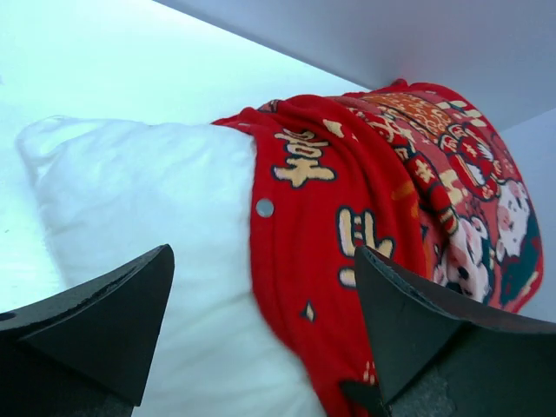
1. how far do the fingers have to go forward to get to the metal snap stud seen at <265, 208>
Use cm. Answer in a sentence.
Along the tool axis, the metal snap stud seen at <265, 208> sits beyond the tool tip by 9.2 cm.
